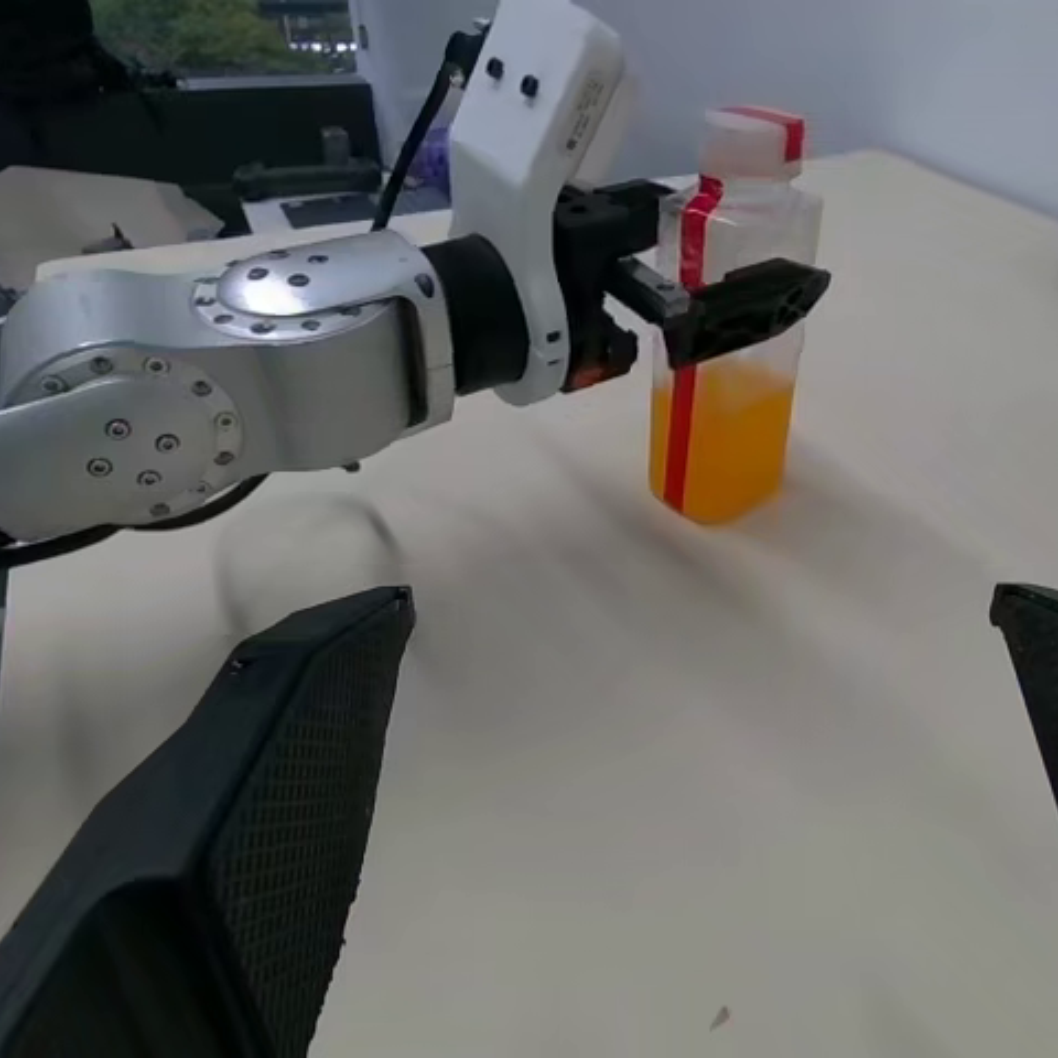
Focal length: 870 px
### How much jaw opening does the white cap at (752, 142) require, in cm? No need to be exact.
Looks like 2 centimeters.

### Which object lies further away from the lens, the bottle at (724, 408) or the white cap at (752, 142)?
The bottle is farther.

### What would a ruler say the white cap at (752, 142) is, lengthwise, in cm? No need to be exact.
3 centimeters, roughly.

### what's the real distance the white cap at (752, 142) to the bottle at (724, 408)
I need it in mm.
Around 105 millimeters.

